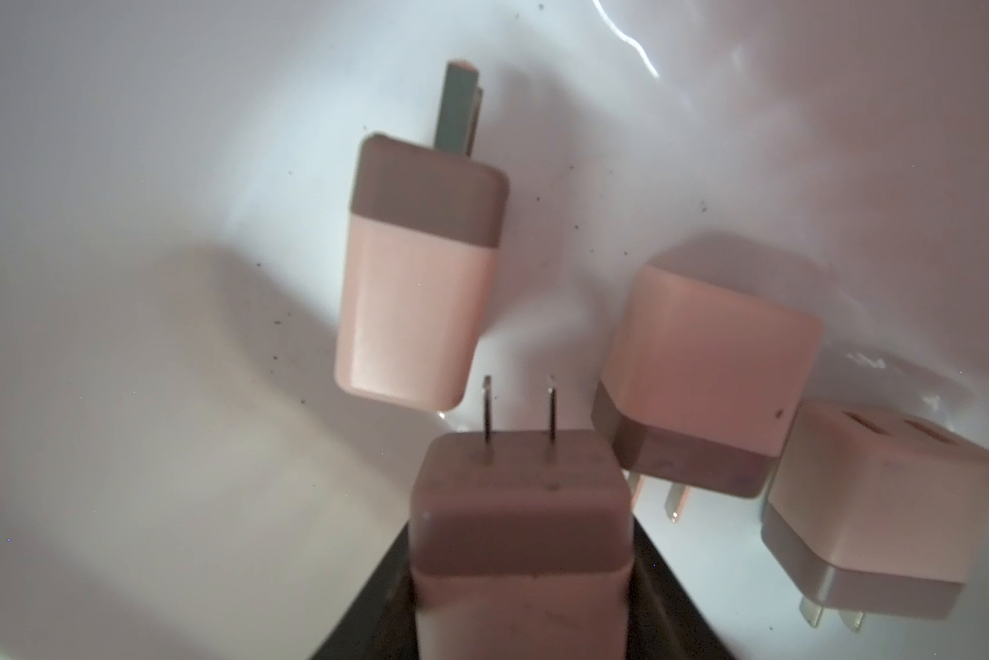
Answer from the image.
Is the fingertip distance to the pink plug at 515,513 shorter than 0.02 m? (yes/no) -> No.
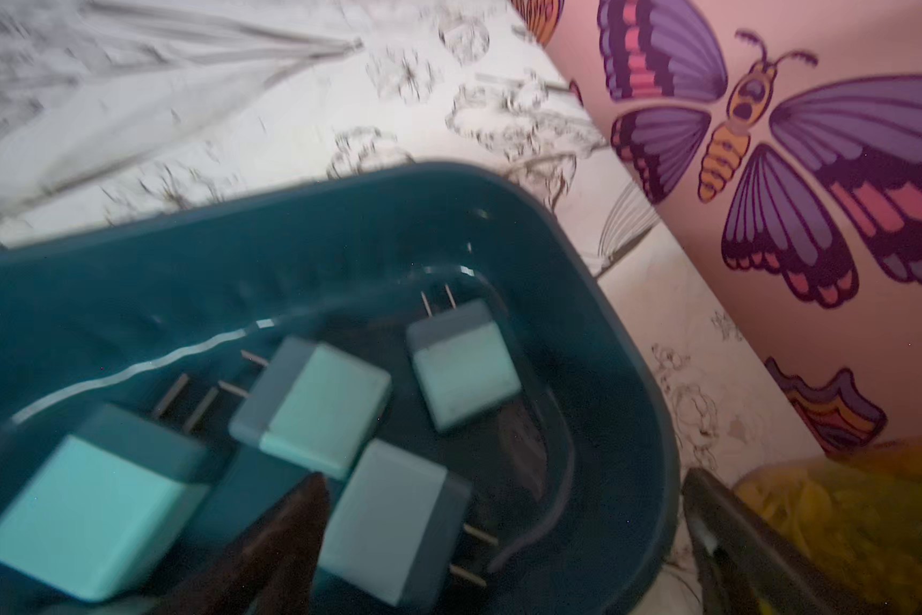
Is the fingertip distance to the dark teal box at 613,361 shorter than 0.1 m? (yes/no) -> Yes.
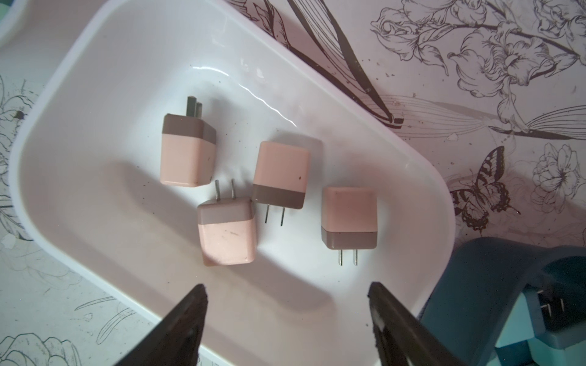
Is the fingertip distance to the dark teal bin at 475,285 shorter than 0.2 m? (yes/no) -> Yes.
